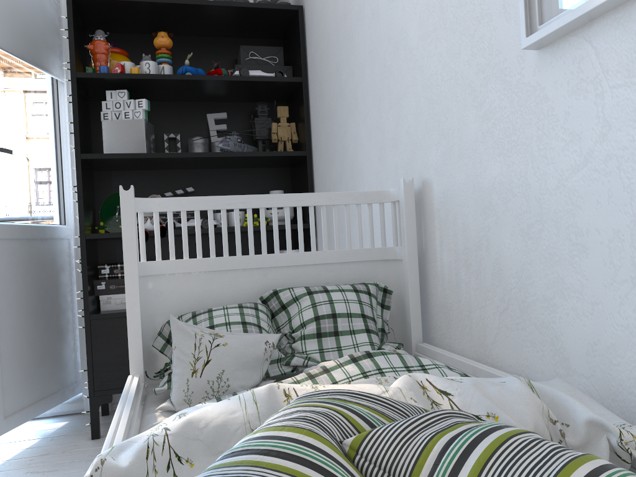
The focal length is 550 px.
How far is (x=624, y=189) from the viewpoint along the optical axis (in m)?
0.73

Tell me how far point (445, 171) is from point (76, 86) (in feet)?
5.01

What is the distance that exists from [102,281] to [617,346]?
6.23 ft

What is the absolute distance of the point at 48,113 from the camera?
2.39 meters

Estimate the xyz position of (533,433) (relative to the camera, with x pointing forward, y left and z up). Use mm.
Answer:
(431, -168, -149)

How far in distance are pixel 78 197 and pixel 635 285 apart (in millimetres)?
1887

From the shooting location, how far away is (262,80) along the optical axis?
7.35ft

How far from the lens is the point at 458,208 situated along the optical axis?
1.16 meters

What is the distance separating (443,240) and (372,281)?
0.25 meters

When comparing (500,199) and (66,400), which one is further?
(66,400)

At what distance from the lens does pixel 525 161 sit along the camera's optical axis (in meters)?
0.93

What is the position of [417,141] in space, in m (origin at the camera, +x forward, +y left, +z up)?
(1.32, -0.24, 0.24)

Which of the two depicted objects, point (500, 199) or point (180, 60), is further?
point (180, 60)

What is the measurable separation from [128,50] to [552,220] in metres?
2.13

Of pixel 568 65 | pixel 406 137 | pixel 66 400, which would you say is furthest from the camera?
pixel 66 400

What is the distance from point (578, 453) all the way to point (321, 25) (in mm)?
1937

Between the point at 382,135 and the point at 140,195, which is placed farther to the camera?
the point at 140,195

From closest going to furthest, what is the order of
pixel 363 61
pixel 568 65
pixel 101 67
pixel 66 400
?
pixel 568 65 < pixel 363 61 < pixel 101 67 < pixel 66 400

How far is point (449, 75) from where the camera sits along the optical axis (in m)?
1.16

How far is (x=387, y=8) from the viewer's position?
145cm

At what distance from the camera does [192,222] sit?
2.25 m

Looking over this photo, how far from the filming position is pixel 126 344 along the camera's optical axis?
2.10m

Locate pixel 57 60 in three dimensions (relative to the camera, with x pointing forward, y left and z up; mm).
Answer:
(2437, 1153, 807)
